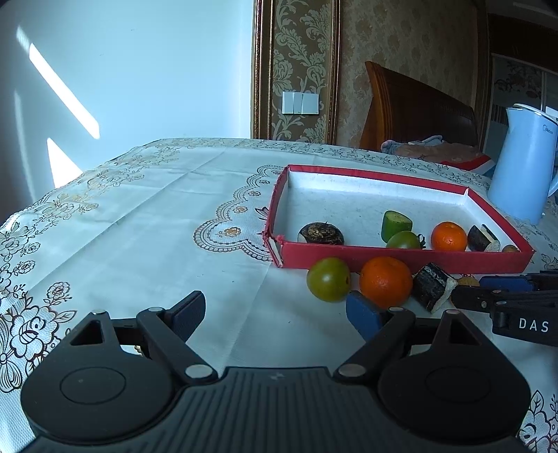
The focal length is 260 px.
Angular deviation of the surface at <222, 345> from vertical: 90°
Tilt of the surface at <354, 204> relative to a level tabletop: 3°
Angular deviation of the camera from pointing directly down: 60°
